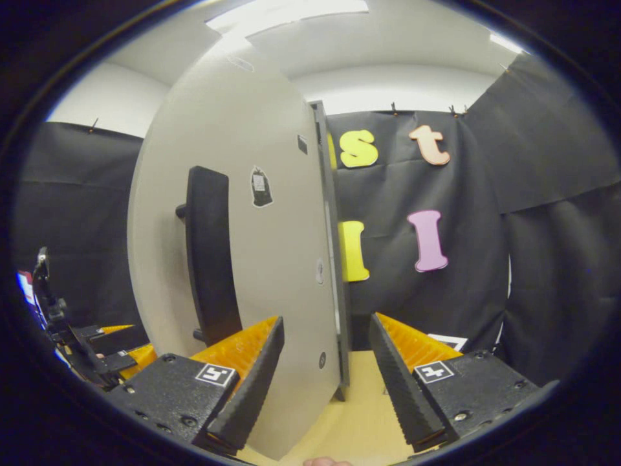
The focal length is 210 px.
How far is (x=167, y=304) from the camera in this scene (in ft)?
0.361

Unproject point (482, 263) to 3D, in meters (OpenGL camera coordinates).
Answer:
(0.780, -0.154, -0.693)

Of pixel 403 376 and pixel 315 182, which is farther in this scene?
pixel 315 182

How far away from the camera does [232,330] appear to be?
121 millimetres

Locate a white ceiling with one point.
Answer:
(370, 52)

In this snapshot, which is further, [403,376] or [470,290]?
[470,290]

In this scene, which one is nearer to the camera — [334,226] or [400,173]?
[334,226]

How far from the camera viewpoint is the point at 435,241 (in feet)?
2.566

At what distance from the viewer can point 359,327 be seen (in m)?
0.856

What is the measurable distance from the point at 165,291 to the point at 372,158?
100.7cm

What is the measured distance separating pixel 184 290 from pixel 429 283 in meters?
0.922

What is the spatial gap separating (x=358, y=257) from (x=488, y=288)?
26.52 inches

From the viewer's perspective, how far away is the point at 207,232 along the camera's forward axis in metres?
0.120

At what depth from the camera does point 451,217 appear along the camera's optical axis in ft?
2.519

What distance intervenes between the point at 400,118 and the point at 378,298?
1.082 meters

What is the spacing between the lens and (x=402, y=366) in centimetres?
7.0

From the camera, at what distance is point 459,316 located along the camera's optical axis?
710 mm

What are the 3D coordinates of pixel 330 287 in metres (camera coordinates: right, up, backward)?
(0.039, -0.121, -0.394)
